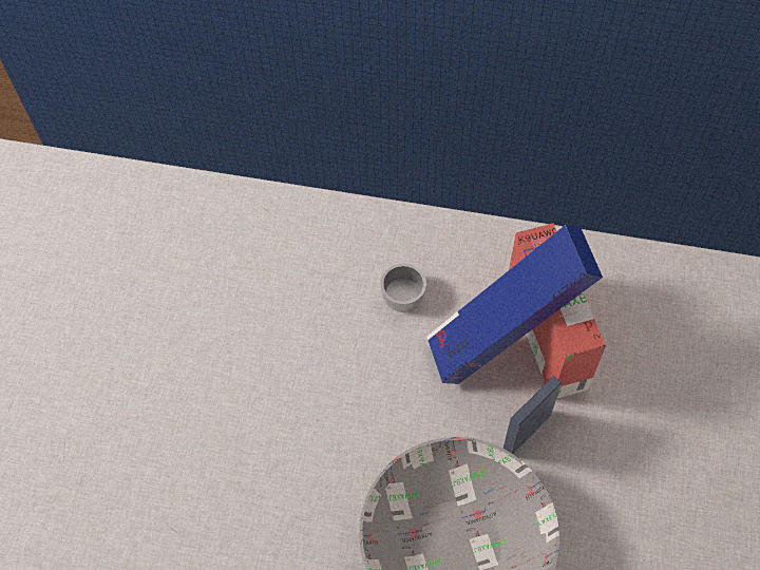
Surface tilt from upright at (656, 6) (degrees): 0
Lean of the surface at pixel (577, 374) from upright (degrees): 0
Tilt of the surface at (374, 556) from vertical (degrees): 40
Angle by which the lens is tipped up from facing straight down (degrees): 29
